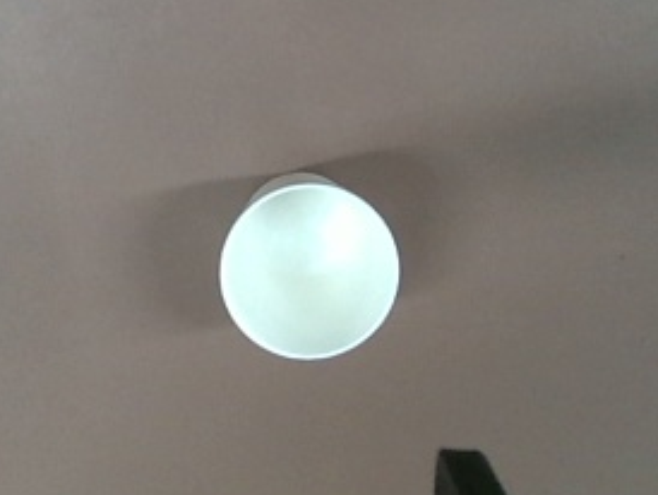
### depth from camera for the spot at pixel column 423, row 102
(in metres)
0.471

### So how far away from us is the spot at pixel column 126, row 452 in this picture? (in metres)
0.510

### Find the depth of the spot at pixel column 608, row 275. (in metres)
0.503

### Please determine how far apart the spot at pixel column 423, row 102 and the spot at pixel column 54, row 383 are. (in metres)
0.245

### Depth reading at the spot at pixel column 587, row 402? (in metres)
0.521

